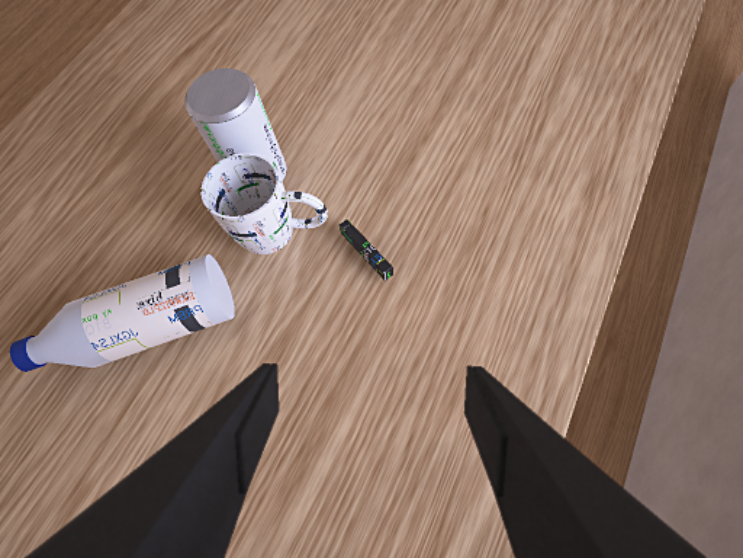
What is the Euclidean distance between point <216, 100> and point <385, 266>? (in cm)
21.4
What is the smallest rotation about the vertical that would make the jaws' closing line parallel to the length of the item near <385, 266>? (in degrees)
50
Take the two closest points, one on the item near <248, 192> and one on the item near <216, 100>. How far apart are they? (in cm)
0.7
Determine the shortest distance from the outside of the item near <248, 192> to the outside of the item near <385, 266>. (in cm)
1.6
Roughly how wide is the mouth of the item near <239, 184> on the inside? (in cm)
6.8
